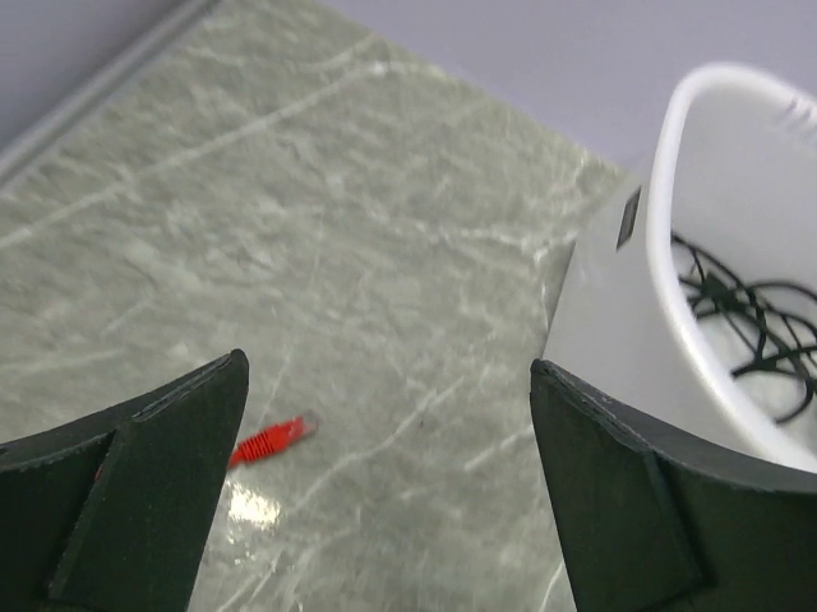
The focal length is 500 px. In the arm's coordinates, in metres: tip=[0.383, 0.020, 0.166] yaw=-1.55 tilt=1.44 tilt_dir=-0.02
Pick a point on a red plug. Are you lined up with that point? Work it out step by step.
Red plug: at (273, 440)
Going straight down, the gripper lands at: (305, 476)
Error right in the image ≈ -0.020 m
Error up in the image ≈ 0.014 m
Image right, in the arm's axes = (cos(yaw), sin(yaw)) = (cos(-1.55), sin(-1.55)) = (0.021, -1.000)
Image up, in the arm's axes = (-sin(yaw), cos(yaw)) = (1.000, 0.021)
Move = error right × image right + error up × image up = -0.020 × (0.021, -1.000) + 0.014 × (1.000, 0.021) = (0.014, 0.020) m
Goal = tip + move = (0.383, 0.020) + (0.014, 0.020) = (0.397, 0.040) m
Distance to move = √(0.014² + 0.020²) = 0.024 m
Lined up (within 0.02 m)? 0.024 ≥ 0.02, so no
